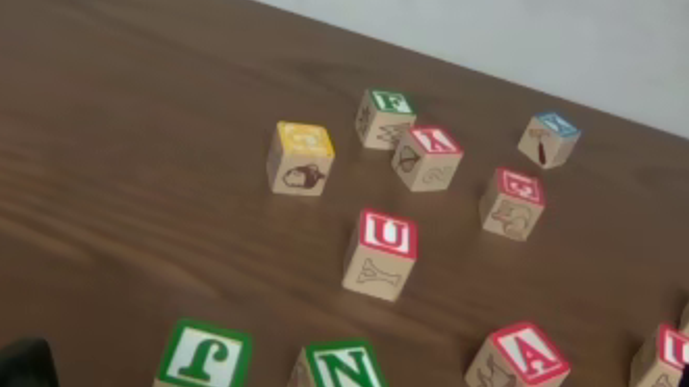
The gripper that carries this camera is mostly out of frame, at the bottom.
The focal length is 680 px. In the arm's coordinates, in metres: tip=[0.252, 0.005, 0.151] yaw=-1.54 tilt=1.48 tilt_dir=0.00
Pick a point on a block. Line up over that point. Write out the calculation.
Block: at (205, 363)
Going straight down, the gripper lands: below the picture
Offset right in the picture: about -0.017 m
Offset up in the picture: about 0.106 m
Picture right, in the arm's axes = (cos(yaw), sin(yaw)) = (cos(-1.54), sin(-1.54)) = (0.031, -1.000)
Picture up, in the arm's axes = (-sin(yaw), cos(yaw)) = (1.000, 0.031)
Move = offset right * picture right + offset up * picture up = -0.017 * (0.031, -1.000) + 0.106 * (1.000, 0.031) = (0.105, 0.020) m
Goal = tip + move = (0.252, 0.005) + (0.105, 0.020) = (0.357, 0.025) m
Length of the move = sqrt(0.105^2 + 0.020^2) = 0.107 m
Already lined up (within 0.02 m)? 0.107 >= 0.02, so no
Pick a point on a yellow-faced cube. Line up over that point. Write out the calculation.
Yellow-faced cube: at (302, 155)
Going straight down, the gripper lands: below the picture
Offset right in the picture: about 0.008 m
Offset up in the picture: about 0.261 m
Picture right, in the arm's axes = (cos(yaw), sin(yaw)) = (cos(-1.54), sin(-1.54)) = (0.031, -1.000)
Picture up, in the arm's axes = (-sin(yaw), cos(yaw)) = (1.000, 0.031)
Move = offset right * picture right + offset up * picture up = 0.008 * (0.031, -1.000) + 0.261 * (1.000, 0.031) = (0.261, 0.000) m
Goal = tip + move = (0.252, 0.005) + (0.261, 0.000) = (0.513, 0.005) m
Length of the move = sqrt(0.261^2 + 0.000^2) = 0.261 m
Already lined up (within 0.02 m)? 0.261 >= 0.02, so no
